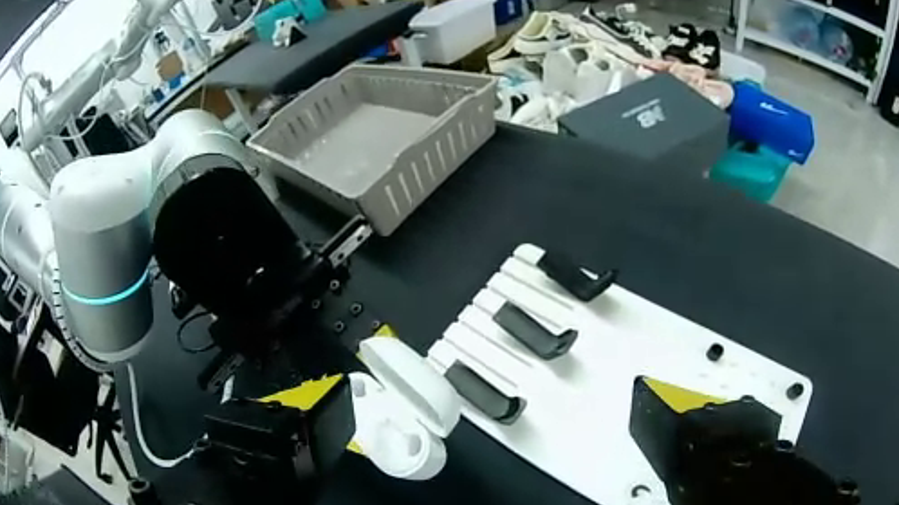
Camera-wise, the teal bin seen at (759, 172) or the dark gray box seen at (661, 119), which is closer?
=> The dark gray box
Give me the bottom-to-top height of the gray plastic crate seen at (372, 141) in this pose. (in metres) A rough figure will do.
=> 0.08 m
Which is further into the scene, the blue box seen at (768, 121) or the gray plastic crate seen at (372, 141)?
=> The blue box
